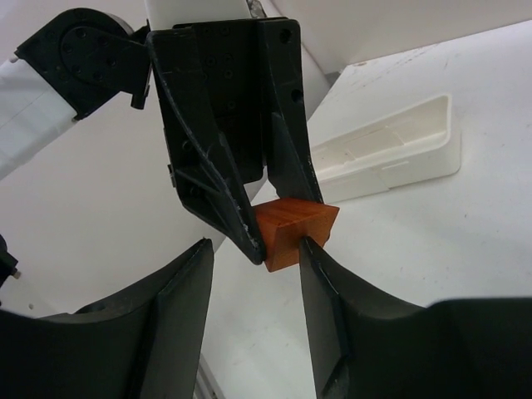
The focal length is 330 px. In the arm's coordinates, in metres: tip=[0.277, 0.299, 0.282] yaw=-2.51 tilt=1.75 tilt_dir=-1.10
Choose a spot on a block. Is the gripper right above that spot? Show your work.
Block: pixel (295, 225)
Going straight down, the gripper lands at: (259, 246)
Error right in the picture ≈ 0.021 m
Error up in the picture ≈ -0.003 m
Picture right, in the arm's axes = (cos(yaw), sin(yaw)) = (cos(-2.51), sin(-2.51)) = (-0.807, -0.590)
Picture up, in the arm's axes = (-sin(yaw), cos(yaw)) = (0.590, -0.807)
Move = error right * picture right + error up * picture up = 0.021 * (-0.807, -0.590) + (-0.003) * (0.590, -0.807) = (-0.019, -0.010) m
New position = tip + move = (0.277, 0.299) + (-0.019, -0.010) = (0.258, 0.289) m
Distance to move = sqrt((-0.019)^2 + (-0.010)^2) = 0.021 m
Lined up (within 0.02 m)? 0.021 >= 0.02, so no
